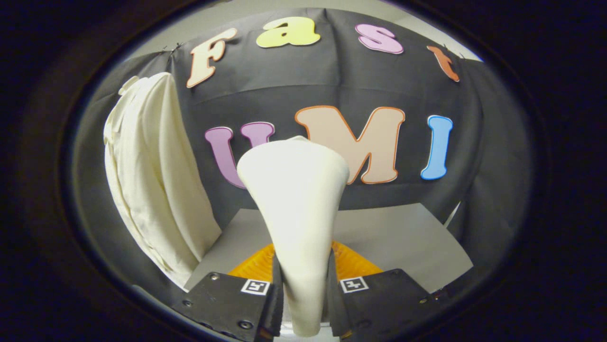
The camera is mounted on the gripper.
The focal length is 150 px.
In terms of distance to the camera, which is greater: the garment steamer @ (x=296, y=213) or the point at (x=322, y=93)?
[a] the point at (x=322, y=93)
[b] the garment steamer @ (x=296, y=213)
[a] the point at (x=322, y=93)
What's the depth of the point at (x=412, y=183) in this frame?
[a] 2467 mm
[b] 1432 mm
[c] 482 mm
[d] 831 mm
[c] 482 mm
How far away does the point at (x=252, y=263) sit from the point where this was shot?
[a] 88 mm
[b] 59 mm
[a] 88 mm
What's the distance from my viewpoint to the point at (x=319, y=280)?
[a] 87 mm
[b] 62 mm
[a] 87 mm
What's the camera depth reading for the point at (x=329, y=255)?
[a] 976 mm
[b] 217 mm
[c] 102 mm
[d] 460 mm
[c] 102 mm
